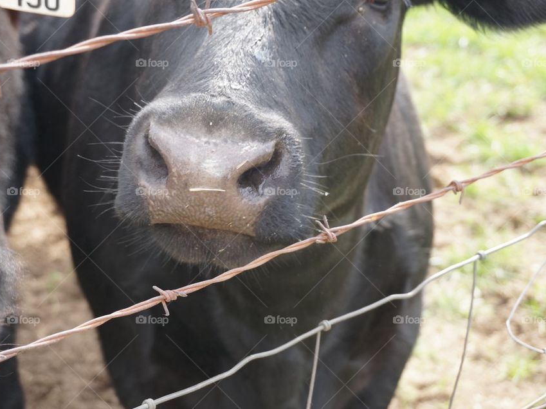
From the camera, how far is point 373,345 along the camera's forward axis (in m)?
3.78

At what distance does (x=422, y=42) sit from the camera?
775cm

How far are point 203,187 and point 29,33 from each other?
3062 millimetres

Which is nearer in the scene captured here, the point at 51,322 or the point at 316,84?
the point at 316,84

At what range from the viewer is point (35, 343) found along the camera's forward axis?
1887 millimetres

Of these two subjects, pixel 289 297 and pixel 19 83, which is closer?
pixel 289 297

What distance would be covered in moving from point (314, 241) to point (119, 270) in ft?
4.87

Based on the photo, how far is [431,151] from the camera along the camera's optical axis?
6.24 m

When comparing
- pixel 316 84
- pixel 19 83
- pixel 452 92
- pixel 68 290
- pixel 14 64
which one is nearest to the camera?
pixel 14 64

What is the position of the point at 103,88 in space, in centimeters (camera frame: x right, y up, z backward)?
(-84, 58, -384)

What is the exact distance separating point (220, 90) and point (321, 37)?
654 mm

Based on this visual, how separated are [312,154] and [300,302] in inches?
34.5

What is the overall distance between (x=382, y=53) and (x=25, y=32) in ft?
8.70

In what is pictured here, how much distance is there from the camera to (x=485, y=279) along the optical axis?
5.11m

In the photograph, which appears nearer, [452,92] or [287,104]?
[287,104]

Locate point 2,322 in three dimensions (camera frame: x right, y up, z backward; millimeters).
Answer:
(-972, -425, -2756)

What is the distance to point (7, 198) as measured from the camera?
412cm

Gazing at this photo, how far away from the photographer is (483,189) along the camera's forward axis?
227 inches

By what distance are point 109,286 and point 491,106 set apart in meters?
4.18

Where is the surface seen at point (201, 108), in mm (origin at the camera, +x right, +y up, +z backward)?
(-212, 284, -2282)

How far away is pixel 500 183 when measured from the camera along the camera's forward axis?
5.83 meters

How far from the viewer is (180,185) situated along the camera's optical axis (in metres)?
2.22

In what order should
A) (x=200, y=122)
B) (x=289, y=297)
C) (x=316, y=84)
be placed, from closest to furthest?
(x=200, y=122)
(x=316, y=84)
(x=289, y=297)
